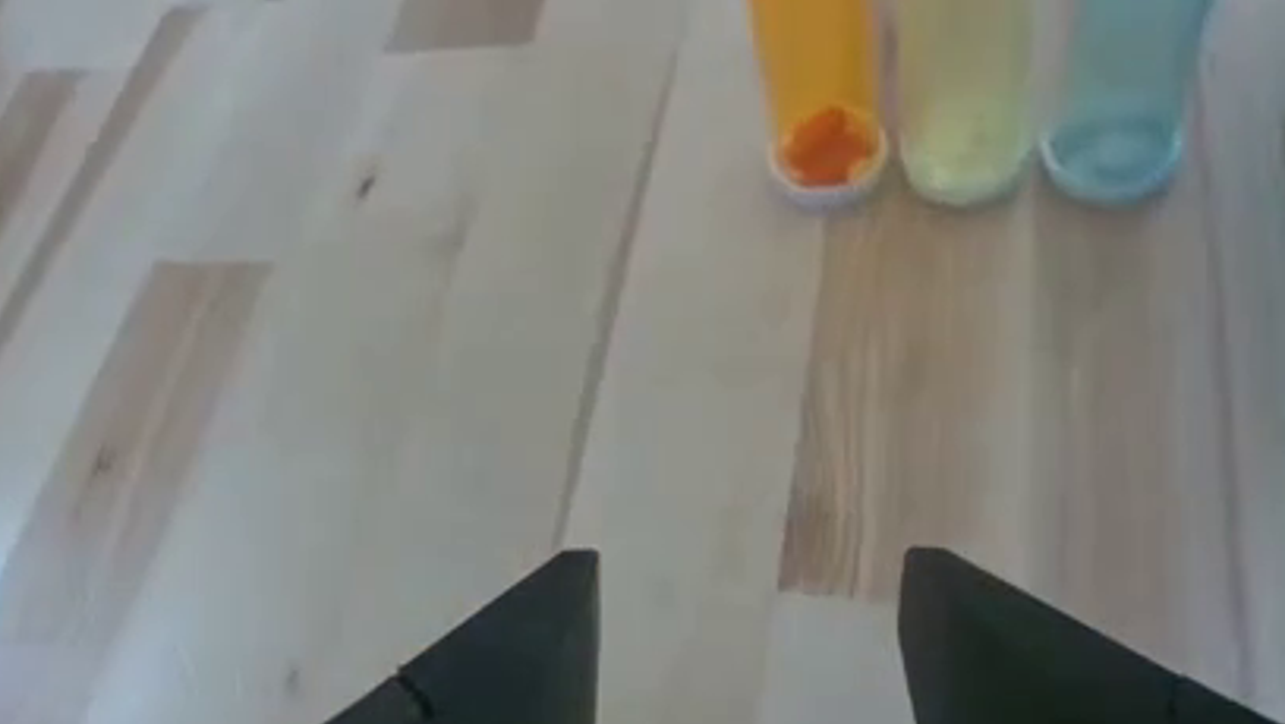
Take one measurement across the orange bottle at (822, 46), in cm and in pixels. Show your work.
Physical span ≈ 2.3 cm
Edges: (758, 54), (877, 40)
Span in the image = √((877 − 758)² + (54 − 40)²) = 120 px
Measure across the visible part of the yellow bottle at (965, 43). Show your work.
Physical span ≈ 2.5 cm
Edges: (894, 46), (1029, 42)
Span in the image = √((1029 − 894)² + (46 − 42)²) = 135 px
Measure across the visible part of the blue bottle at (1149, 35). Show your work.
Physical span ≈ 2.3 cm
Edges: (1076, 20), (1199, 46)
Span in the image = √((1199 − 1076)² + (46 − 20)²) = 126 px
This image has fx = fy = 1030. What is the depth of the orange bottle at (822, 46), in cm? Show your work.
Depth = focal length × physical span / span in the image = 1030 × 2.3 / 120 = 19.7 cm
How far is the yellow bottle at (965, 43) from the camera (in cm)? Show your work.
Depth = focal length × physical span / span in the image = 1030 × 2.5 / 135 = 19.1 cm
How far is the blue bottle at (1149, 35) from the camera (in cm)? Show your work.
Depth = focal length × physical span / span in the image = 1030 × 2.3 / 126 = 18.8 cm
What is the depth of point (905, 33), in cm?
19.3
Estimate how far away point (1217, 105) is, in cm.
22.1
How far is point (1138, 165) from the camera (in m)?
0.210
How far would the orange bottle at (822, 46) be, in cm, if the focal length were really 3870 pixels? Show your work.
Depth = focal length × physical span / span in the image = 3870 × 2.3 / 120 = 74.2 cm
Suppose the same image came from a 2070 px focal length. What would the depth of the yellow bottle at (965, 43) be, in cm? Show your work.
Depth = focal length × physical span / span in the image = 2070 × 2.5 / 135 = 38.3 cm
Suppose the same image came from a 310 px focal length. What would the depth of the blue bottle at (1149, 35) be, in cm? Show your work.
Depth = focal length × physical span / span in the image = 310 × 2.3 / 126 = 5.7 cm
